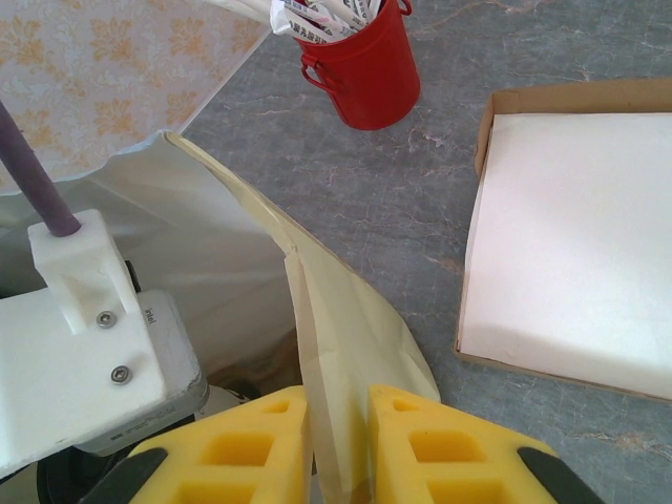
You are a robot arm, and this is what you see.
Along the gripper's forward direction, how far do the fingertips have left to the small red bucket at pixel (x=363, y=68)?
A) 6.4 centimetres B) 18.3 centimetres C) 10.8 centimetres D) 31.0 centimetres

D

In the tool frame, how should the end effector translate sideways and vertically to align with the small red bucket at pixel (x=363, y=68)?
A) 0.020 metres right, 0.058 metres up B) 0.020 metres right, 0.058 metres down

A

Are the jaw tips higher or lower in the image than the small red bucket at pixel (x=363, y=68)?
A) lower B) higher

A

